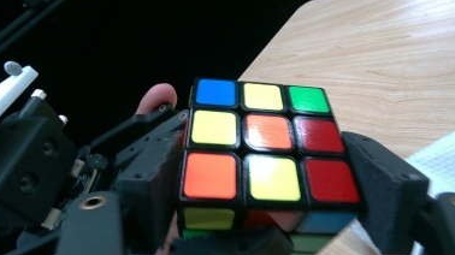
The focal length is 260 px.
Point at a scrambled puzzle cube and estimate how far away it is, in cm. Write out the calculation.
Position in the image: (269, 177)
Endpoints: (185, 159), (355, 181)
Size in the image = sqrt((355 - 185)^2 + (181 - 159)^2) = 171 px
True size ≈ 5.4 cm
Depth = focal length * true size / size in the image = 260 * 5.4 / 171 = 8.2 cm
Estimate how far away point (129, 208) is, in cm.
6.4
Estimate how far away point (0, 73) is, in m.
0.800
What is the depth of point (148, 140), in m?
0.146
